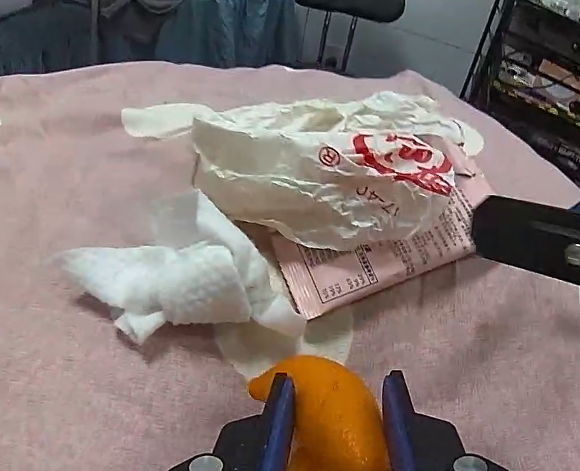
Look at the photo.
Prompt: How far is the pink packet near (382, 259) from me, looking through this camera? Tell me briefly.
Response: Close to 20.7cm.

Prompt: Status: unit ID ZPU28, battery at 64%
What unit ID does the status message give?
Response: ZPU28

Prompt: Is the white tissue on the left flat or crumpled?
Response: The white tissue is crumpled up.

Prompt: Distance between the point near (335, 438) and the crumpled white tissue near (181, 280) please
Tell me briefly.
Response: About 8.9cm.

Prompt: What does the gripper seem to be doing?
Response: Picking up or holding an orange object

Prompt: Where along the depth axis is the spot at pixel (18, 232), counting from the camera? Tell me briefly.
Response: 22.2cm.

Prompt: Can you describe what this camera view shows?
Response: A pinkish cloth surface holds a crumpled white tissue, a wrinkled whitish wrapper with red print, and a pink printed packet. A rounded orange object sits at the bottom between dark gripper fingers. Behind the surface are a dark shelf on the right and part of a dark chair.

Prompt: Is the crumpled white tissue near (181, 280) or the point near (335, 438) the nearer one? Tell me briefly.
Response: Pretty sure it's the point near (335, 438).

